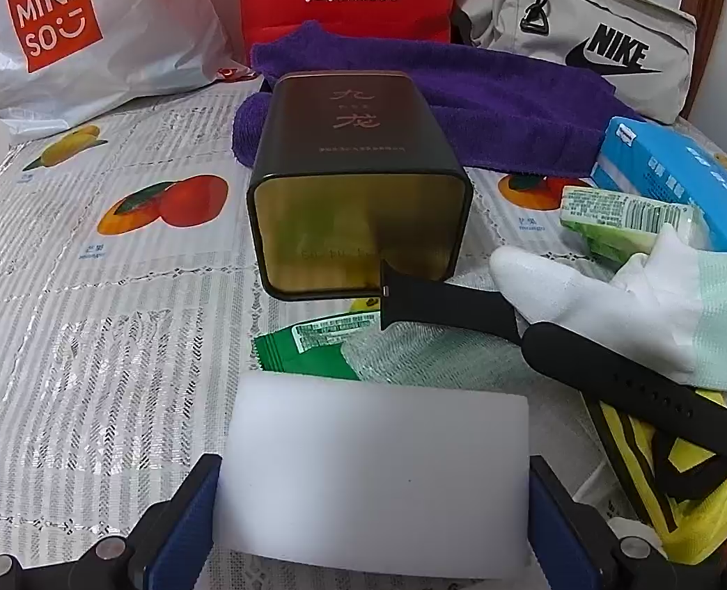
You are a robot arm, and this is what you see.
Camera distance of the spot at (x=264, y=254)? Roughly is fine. Around 16 cm
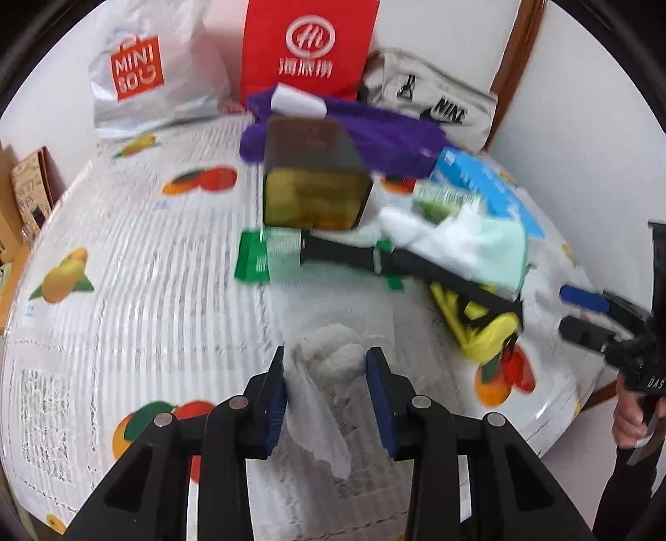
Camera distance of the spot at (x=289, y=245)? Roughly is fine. Around 19 cm
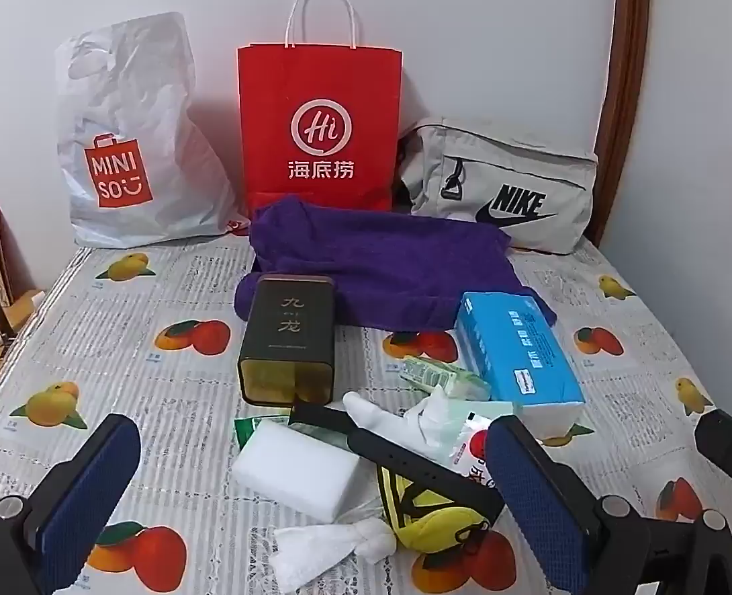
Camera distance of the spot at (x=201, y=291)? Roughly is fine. Around 48 cm
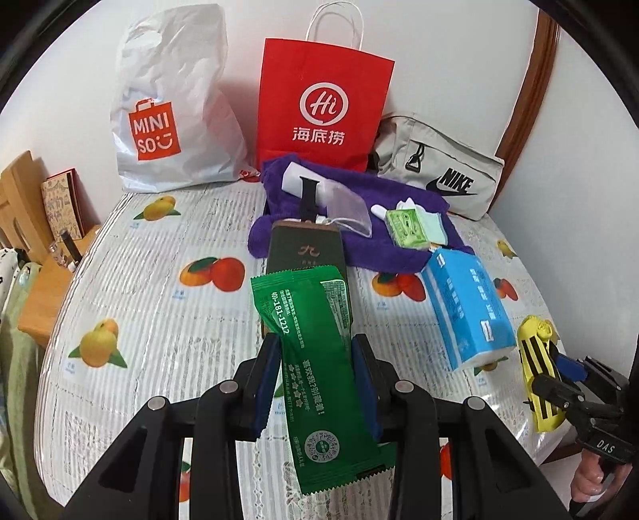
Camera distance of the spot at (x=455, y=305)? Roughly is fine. Around 26 cm
